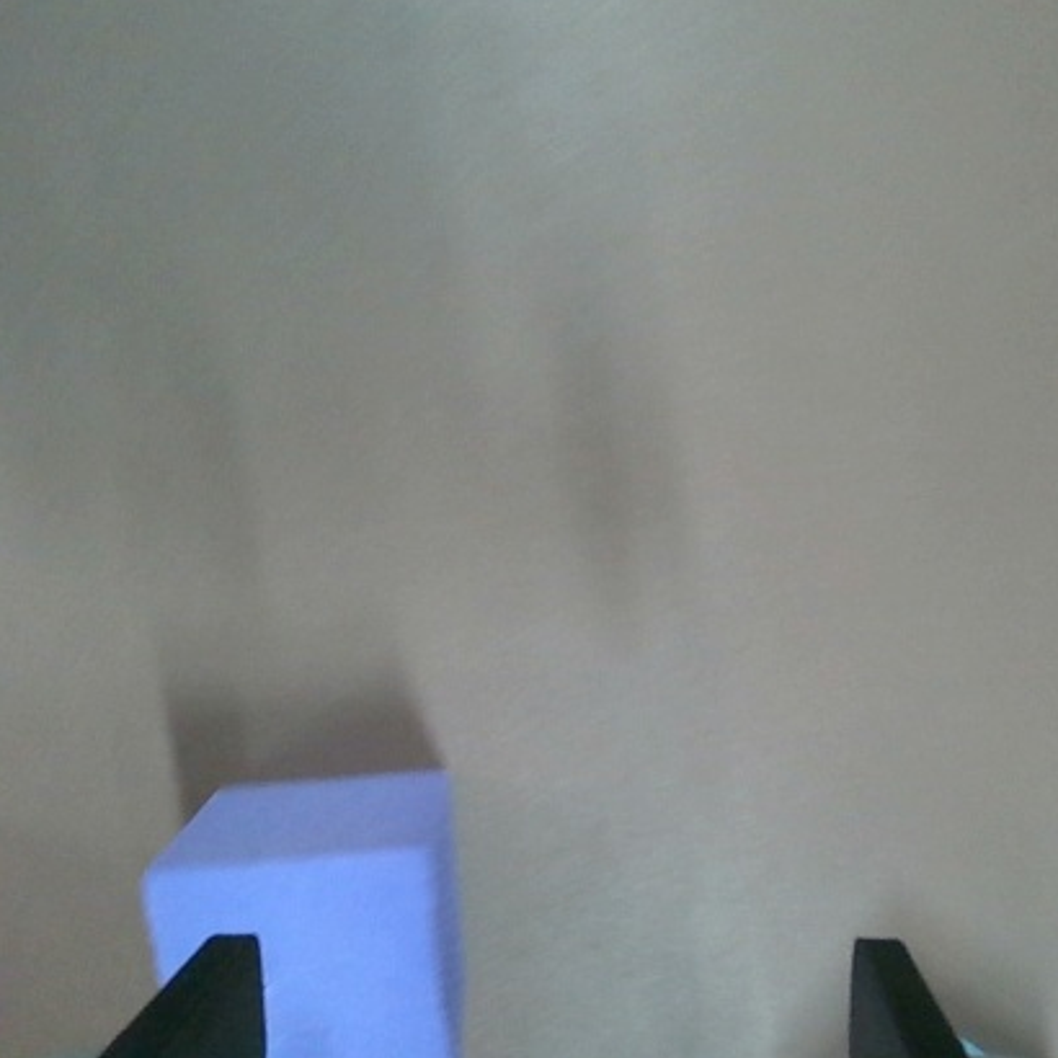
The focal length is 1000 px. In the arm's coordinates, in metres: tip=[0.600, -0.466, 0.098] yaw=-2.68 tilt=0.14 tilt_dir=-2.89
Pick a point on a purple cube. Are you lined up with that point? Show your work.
Purple cube: pixel (310, 940)
Spot straight below the gripper: (529, 802)
Error right in the image ≈ -0.046 m
Error up in the image ≈ -0.005 m
Image right, in the arm's axes = (cos(yaw), sin(yaw)) = (cos(-2.68), sin(-2.68)) = (-0.895, -0.445)
Image up, in the arm's axes = (-sin(yaw), cos(yaw)) = (0.445, -0.895)
Move = error right × image right + error up × image up = -0.046 × (-0.895, -0.445) + (-0.005) × (0.445, -0.895) = (0.039, 0.025) m
Target = tip + move = (0.600, -0.466) + (0.039, 0.025) = (0.639, -0.441) m
Length of the move = √(0.039² + 0.025²) = 0.046 m
Lined up (within 0.02 m)? 0.046 ≥ 0.02, so no
